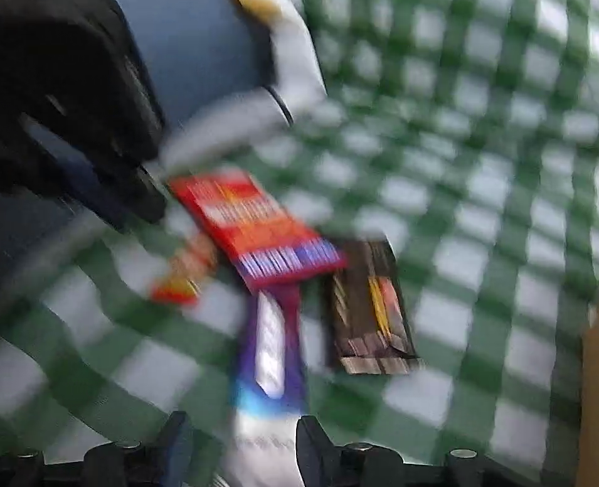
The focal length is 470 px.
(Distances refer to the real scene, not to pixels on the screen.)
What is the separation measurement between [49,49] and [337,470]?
13.2cm

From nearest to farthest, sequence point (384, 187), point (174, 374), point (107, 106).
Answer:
1. point (107, 106)
2. point (174, 374)
3. point (384, 187)

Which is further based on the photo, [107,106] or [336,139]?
[336,139]

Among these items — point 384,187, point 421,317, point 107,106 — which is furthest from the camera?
point 384,187

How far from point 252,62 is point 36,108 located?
33.5 cm

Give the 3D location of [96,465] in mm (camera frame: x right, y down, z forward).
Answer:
(-39, 42, 76)

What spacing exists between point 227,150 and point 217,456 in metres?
0.253

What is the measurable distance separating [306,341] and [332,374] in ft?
0.089

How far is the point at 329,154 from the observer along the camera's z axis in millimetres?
419

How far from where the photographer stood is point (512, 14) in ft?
1.283

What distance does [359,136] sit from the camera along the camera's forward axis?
0.454 m

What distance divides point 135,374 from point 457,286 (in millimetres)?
215

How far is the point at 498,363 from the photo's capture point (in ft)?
0.866

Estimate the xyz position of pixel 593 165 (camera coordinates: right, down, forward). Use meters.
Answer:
(0.314, -0.094, 0.425)

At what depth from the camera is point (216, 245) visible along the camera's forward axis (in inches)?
12.02

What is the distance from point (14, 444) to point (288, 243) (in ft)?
0.651

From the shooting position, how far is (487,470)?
0.259 ft

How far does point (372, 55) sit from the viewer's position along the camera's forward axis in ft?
1.597

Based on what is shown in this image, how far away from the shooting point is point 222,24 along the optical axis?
0.392 meters

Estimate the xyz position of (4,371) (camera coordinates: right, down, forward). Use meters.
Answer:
(-0.146, 0.060, 0.194)

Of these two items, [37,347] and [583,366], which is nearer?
[37,347]

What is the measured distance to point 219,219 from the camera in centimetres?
31.6

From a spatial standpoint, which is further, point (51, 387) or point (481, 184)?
point (481, 184)
